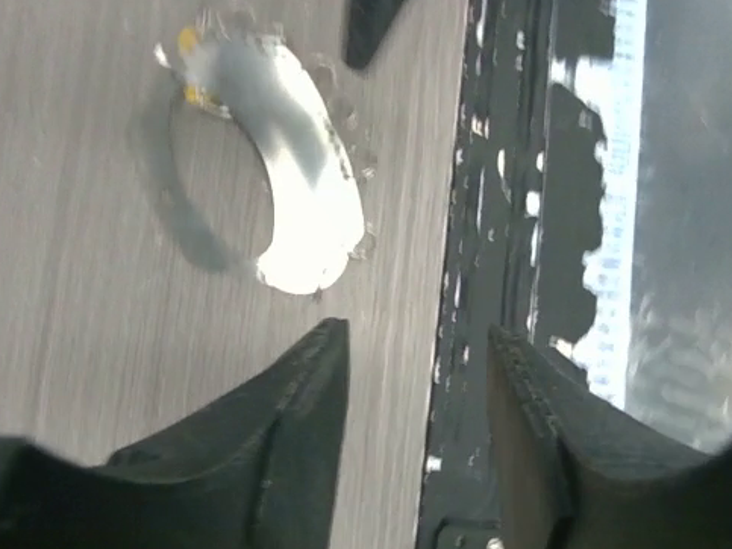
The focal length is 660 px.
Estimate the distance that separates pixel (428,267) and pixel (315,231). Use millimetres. 74
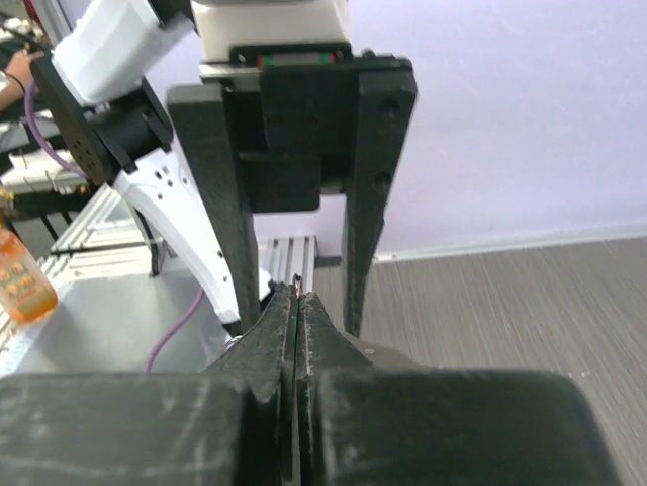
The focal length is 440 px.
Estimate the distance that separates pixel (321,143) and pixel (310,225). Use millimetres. 620
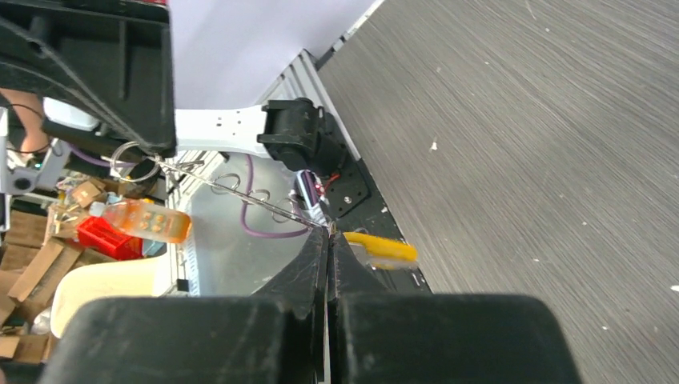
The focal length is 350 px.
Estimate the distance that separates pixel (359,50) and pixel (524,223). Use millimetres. 424
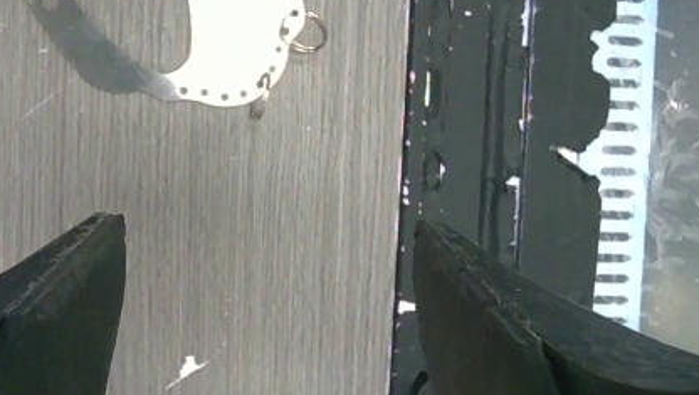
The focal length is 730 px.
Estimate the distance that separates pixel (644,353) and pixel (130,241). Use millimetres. 292
